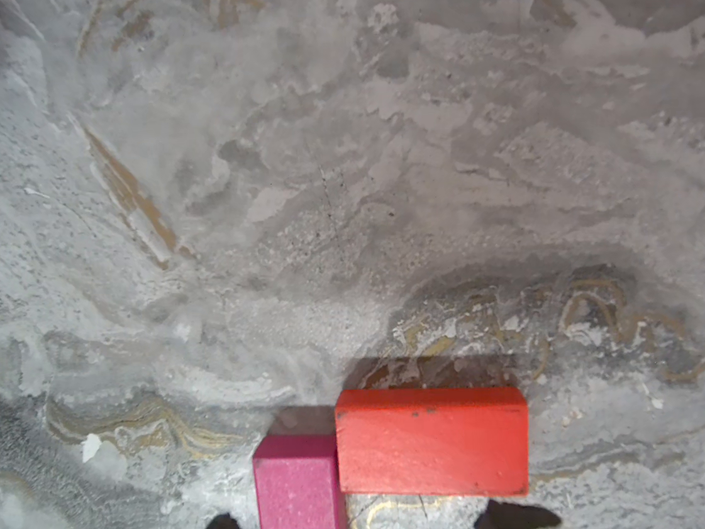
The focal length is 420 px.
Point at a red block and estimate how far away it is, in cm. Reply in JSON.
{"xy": [423, 441], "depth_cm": 13.4}
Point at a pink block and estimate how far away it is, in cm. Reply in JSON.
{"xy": [302, 507], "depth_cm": 14.3}
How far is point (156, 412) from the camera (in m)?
0.161
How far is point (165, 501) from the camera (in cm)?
16.7
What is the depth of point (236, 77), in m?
0.136
